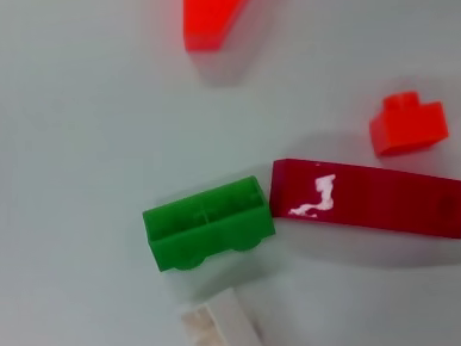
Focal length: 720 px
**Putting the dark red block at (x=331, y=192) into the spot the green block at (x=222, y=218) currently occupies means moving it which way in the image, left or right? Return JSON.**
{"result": "left"}

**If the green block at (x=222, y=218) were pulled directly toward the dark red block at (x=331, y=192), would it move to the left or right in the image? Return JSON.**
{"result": "right"}

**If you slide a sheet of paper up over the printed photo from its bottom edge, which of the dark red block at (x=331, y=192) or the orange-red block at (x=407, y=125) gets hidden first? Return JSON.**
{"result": "the dark red block"}

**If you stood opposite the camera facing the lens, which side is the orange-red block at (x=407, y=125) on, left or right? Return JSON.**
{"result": "left"}

